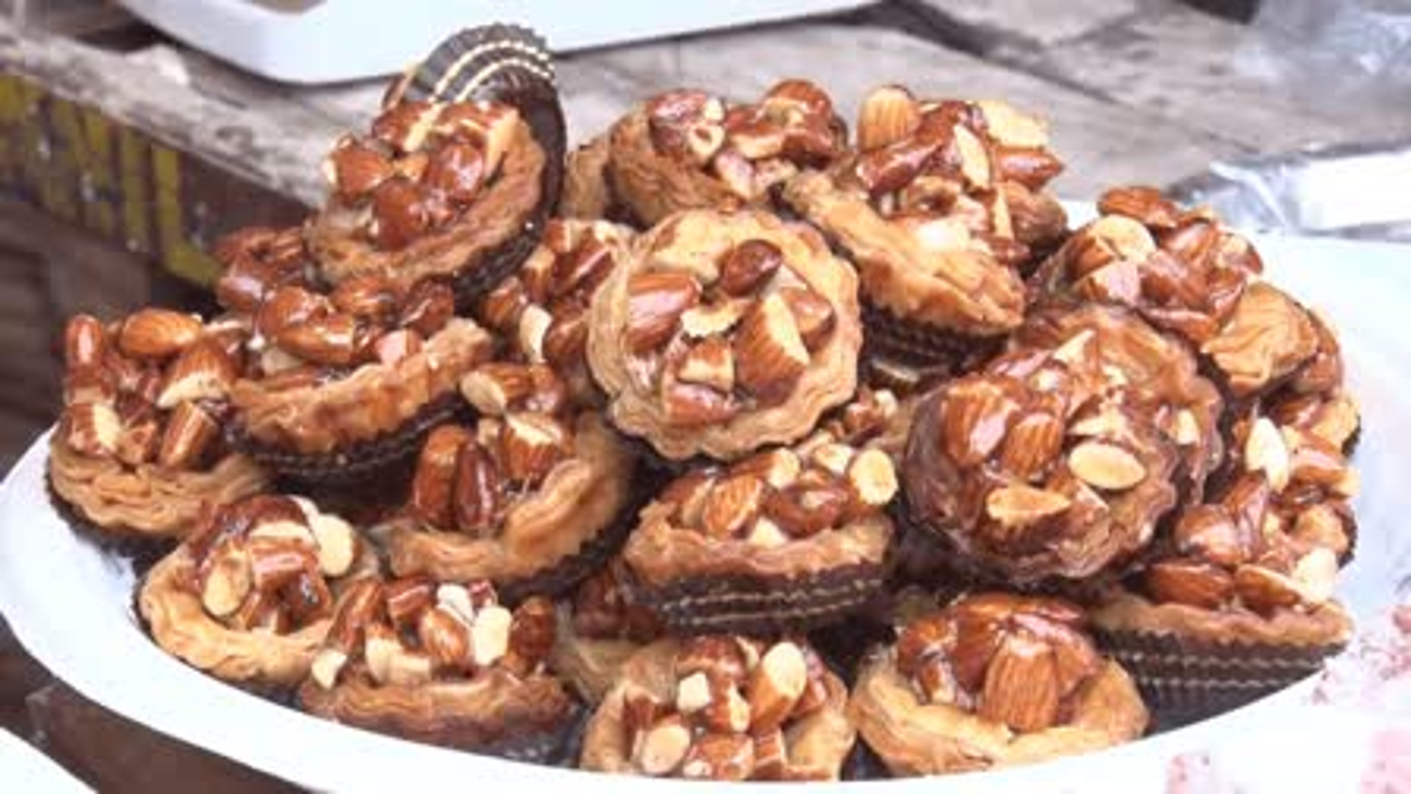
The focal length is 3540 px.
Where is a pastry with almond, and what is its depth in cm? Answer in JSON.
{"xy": [1245, 571], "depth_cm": 77.8}
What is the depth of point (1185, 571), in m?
0.777
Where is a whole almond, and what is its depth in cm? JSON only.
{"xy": [770, 351], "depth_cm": 76.8}
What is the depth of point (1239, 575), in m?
0.778
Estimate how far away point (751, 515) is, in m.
0.764
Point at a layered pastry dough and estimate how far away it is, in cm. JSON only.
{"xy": [1195, 291], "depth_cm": 82.0}
